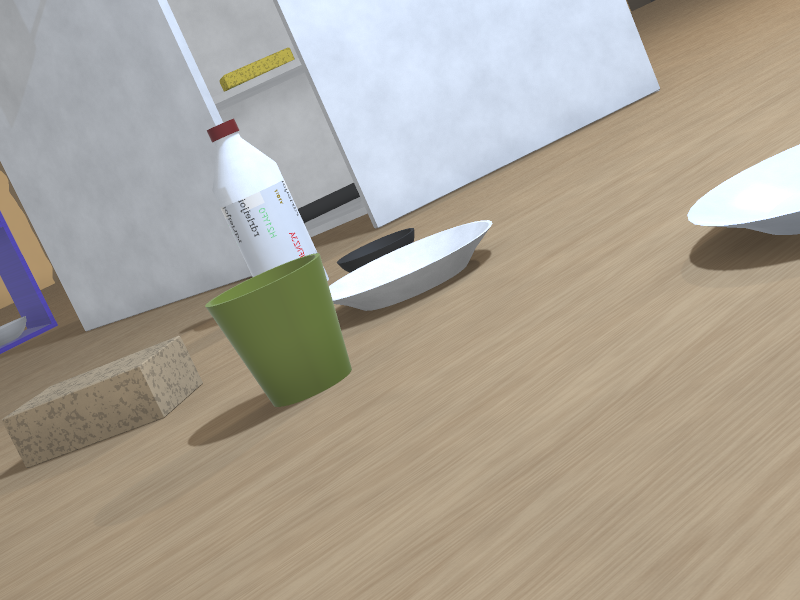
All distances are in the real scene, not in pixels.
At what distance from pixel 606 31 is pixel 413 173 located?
33.6cm

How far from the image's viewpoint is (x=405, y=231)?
111.1cm

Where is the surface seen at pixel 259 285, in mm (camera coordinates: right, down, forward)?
(-92, -10, 768)

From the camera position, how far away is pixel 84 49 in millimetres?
1521

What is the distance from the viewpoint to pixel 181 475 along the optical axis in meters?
0.670

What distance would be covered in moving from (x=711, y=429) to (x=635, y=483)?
0.124ft

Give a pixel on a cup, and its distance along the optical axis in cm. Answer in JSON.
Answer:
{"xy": [285, 330], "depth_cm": 70.4}

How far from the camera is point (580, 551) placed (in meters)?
0.362

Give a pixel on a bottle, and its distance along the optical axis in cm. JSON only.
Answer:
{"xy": [256, 203], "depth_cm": 114.2}

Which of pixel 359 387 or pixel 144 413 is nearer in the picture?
pixel 359 387

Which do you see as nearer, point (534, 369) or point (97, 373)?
point (534, 369)

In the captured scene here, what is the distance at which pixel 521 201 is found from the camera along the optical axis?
1.135 metres

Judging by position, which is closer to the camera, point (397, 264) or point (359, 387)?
point (359, 387)

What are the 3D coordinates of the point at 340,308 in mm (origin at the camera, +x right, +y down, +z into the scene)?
(-50, 7, 988)

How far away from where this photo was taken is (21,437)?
89.0 centimetres

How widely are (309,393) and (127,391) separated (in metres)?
0.200

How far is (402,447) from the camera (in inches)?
21.32

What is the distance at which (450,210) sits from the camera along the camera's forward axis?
130.3 centimetres

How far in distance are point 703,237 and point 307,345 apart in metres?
0.244
